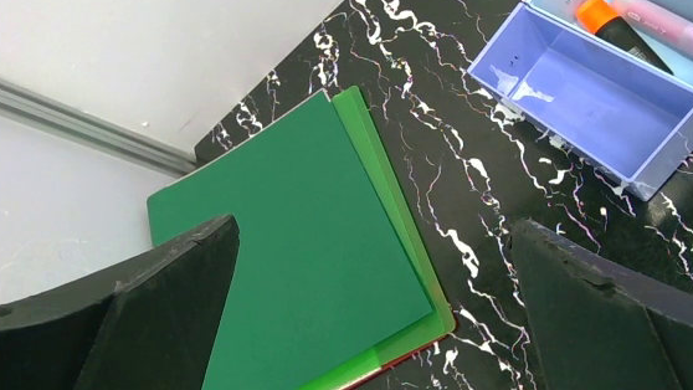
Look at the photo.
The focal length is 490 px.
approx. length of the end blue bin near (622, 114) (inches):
6.9
